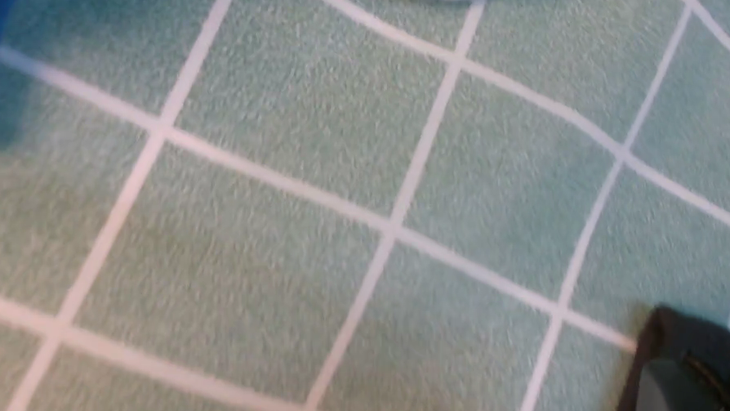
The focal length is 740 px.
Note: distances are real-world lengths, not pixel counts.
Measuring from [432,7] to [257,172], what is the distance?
5.3 centimetres

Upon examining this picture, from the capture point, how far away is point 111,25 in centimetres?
14.3

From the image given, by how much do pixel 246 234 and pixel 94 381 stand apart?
3.8 centimetres

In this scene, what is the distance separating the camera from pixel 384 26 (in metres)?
0.16

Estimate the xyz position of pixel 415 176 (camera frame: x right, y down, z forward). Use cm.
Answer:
(1.1, -0.6, 15.8)

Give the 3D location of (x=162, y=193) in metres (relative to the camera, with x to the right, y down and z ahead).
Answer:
(-0.038, -0.002, 0.143)

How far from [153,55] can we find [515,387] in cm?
10.1

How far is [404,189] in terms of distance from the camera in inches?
6.18

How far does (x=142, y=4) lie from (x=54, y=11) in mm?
15

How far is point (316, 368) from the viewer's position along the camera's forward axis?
0.15 meters

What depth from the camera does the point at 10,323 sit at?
13.4 centimetres

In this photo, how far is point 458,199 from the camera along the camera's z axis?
16.1cm

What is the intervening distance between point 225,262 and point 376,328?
3.3 cm

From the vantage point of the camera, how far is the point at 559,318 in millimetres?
165

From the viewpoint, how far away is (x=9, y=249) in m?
0.14

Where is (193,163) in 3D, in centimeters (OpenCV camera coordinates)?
(-3.3, -0.8, 14.5)

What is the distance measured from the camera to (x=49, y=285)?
0.447ft

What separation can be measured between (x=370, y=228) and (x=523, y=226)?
0.04 meters
